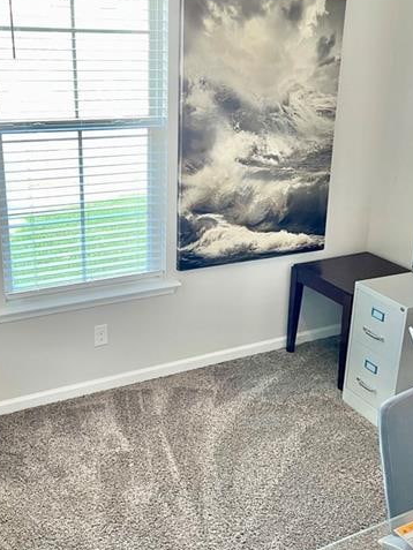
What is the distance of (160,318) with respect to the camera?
315 centimetres

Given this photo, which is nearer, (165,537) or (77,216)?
(165,537)

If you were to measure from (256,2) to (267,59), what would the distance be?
0.26m

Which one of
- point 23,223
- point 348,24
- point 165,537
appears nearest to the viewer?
point 165,537

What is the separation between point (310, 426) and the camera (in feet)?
9.48

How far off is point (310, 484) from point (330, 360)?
1.05 metres

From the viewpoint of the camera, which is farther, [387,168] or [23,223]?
[387,168]

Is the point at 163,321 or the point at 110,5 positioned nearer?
the point at 110,5

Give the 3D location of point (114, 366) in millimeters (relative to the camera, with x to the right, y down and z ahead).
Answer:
(-457, 453, 3113)

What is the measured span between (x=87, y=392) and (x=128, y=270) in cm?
64

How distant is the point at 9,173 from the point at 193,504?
59.4 inches

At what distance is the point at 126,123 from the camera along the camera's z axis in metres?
2.74

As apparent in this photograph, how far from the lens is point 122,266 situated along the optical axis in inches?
117

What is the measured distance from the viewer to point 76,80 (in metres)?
2.56

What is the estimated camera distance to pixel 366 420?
2.95 meters

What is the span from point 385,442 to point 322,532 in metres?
0.93

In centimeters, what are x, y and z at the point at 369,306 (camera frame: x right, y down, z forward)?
(76, 14, 291)

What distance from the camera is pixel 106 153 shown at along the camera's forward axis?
274cm

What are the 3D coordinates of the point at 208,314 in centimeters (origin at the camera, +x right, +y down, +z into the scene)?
(1, 21, 329)

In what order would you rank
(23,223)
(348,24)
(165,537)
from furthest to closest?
(348,24) > (23,223) > (165,537)

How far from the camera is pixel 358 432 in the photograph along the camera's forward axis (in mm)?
2853

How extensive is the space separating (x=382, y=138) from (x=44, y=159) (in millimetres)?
1898

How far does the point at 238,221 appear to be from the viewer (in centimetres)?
315
